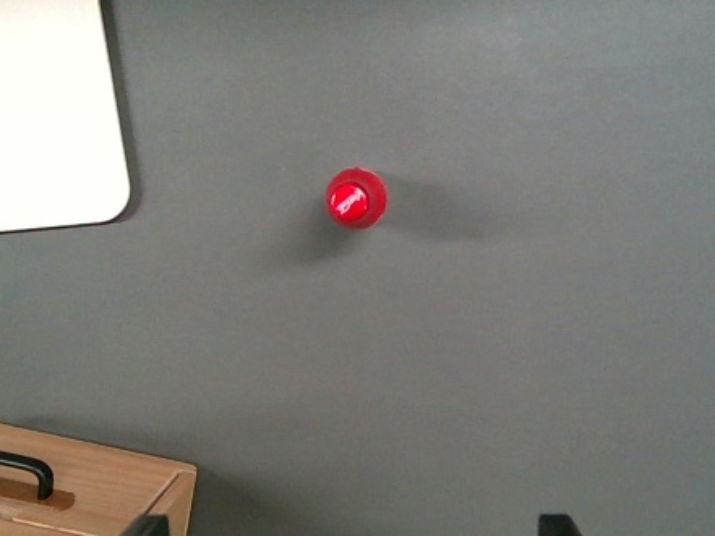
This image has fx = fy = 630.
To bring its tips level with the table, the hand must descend 48.3 centimetres.
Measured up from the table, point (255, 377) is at 0.0 centimetres.
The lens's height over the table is 62.5 centimetres.
